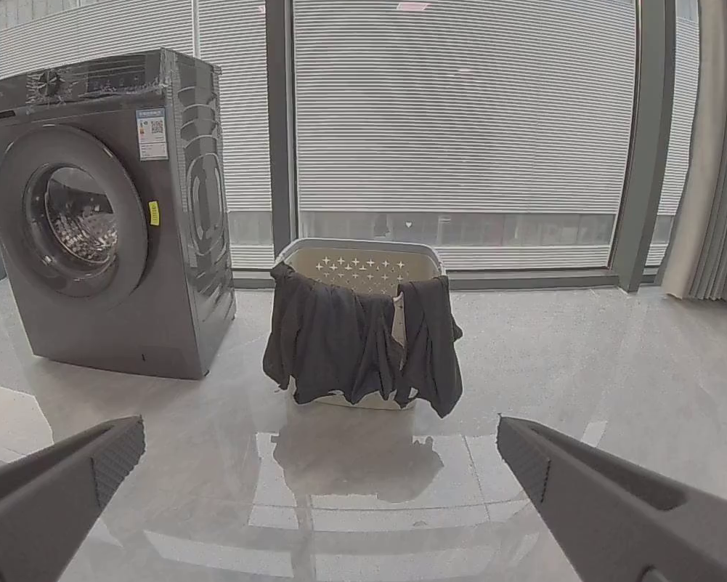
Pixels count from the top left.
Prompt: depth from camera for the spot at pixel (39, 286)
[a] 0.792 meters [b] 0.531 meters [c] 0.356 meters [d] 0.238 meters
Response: [a]

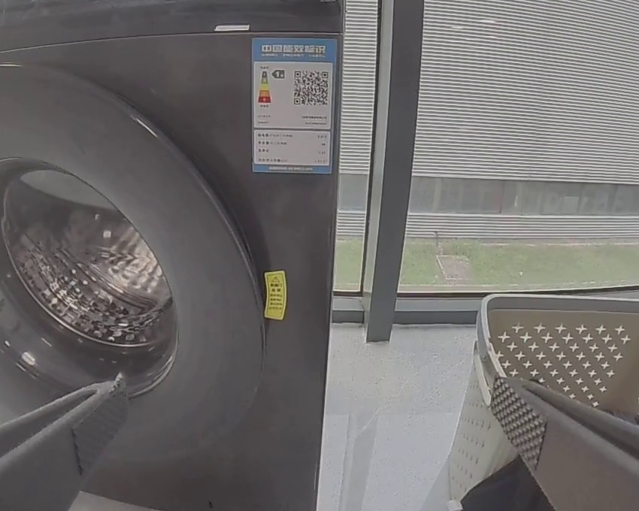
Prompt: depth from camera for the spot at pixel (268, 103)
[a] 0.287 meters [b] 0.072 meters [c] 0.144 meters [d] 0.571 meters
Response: [a]

